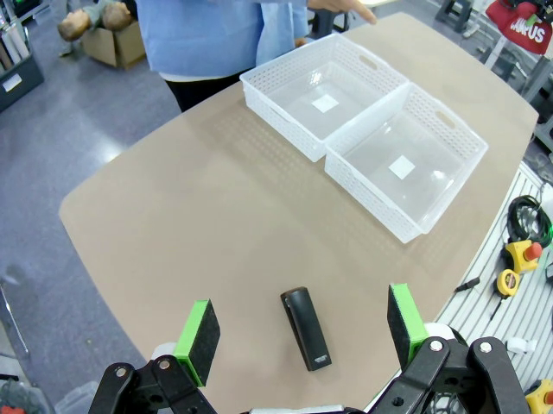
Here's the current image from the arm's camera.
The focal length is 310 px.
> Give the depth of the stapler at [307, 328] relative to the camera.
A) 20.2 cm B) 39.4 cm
B)
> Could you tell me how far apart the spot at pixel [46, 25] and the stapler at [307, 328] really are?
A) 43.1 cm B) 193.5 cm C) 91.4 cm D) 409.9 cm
D)
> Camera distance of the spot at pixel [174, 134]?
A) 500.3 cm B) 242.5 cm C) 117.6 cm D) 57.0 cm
D)
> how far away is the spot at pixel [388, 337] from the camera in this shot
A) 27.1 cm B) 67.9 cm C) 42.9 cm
C)
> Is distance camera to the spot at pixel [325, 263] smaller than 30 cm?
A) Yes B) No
B)
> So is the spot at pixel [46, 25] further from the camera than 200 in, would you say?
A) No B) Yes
A)
